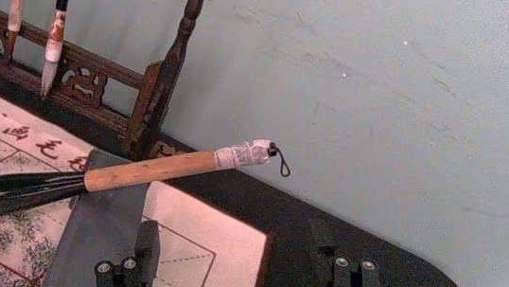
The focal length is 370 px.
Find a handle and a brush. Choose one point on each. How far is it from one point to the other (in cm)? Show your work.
Handle: pixel (249, 153), depth ≈ 21.6 cm
Brush: pixel (55, 37), depth ≈ 30.2 cm
Offset in the image plane ≈ 17.3 cm
Depth offset = 30.2 - 21.6 = 8.6 cm
Straight-line distance = sqrt(offset in the image plane^2 + depth offset^2) = sqrt(17.3^2 + 8.6^2) = 19.3 cm
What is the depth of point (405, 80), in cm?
36.6
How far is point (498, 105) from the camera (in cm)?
35.0
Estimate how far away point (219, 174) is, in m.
0.422
